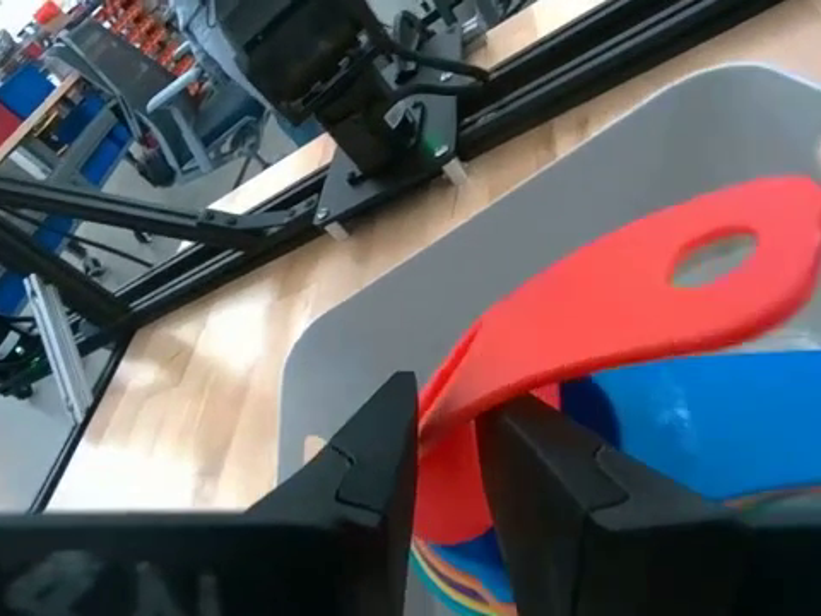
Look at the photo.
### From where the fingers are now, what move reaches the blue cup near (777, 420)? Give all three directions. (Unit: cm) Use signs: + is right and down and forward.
+7.3, +1.0, +0.8

